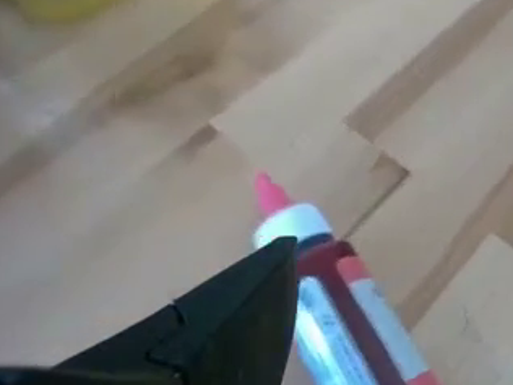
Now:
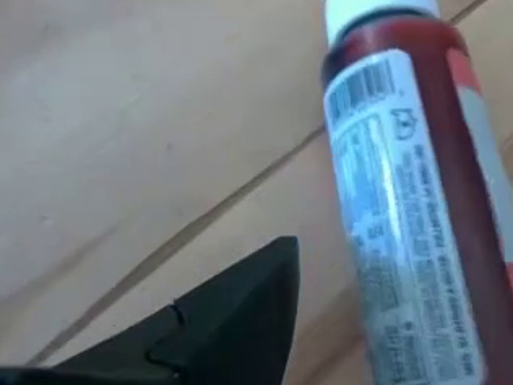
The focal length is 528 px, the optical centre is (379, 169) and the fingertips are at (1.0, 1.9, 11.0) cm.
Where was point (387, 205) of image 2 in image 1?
[330, 371]
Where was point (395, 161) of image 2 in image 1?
[327, 346]
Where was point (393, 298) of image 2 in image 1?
out of view
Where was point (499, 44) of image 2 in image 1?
[405, 220]
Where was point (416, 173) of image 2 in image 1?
[341, 350]
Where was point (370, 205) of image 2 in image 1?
[320, 372]
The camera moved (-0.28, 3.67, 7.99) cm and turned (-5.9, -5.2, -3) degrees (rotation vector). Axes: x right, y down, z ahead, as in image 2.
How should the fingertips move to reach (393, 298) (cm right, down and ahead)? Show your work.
Same point in image 1: out of view, so can't triangulate
Depth: about 9.1 cm
Right of the camera = (x - centre x) * depth / focal length = (393 - 379) * 9.1 / 528 = 0.2 cm
Down from the camera = (y - centre y) * depth / focal length = (298 - 169) * 9.1 / 528 = 2.2 cm
Offset = (right, down, depth) - fingertips = (0.2, 2.2, 9.1) - (1.0, 1.9, 11.0) = (-0.8, 0.3, -1.9) cm
Would closing now pinch that exact spot? yes
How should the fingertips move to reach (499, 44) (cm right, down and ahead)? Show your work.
Same point in image 1: (405, 220)
Lens distortion: small
Corrected for the turn = (405, 220) rotated by (5.9, 5.2, 3) degrees = (452, 168)
Shift in y = 168 - 44 = 124 px
Pixels from centre = 168 - 169 = -1 px
Depth = (focal length * move down - pixels from centre * move ahead) / shift = (528 * 3.67 - (-1) * 7.99) / 124 = (1937.76 - (-7.99)) / 124 = 1945.75 / 124 = 15.7 cm
Right of the camera = (x - centre x) * depth / focal length = (499 - 379) * 15.7 / 528 = 3.6 cm
Down from the camera = (y - centre y) * depth / focal length = (44 - 169) * 15.7 / 528 = -3.7 cm
Offset = (right, down, depth) - fingertips = (3.6, -3.7, 15.7) - (1.0, 1.9, 11.0) = (2.6, -5.6, 4.7) cm
Would closing now pinch that exact spot? no
